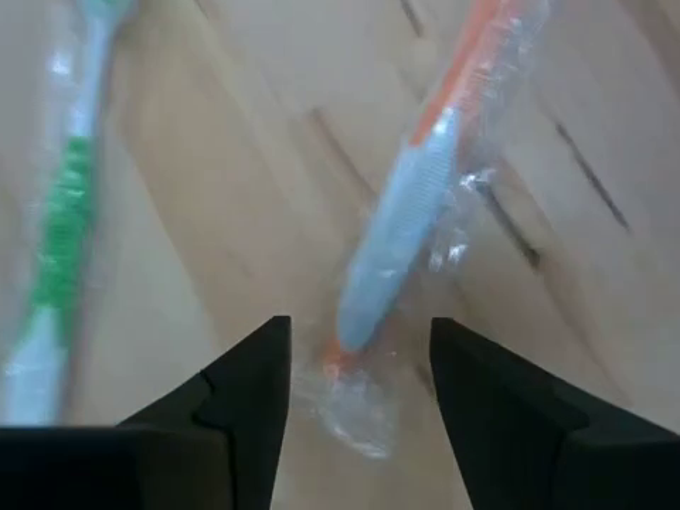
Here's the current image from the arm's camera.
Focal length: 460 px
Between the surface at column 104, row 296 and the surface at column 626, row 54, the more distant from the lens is the surface at column 104, row 296.
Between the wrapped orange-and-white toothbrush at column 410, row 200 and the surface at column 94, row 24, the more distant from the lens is the surface at column 94, row 24.
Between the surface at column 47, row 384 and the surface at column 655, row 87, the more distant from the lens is the surface at column 47, row 384.
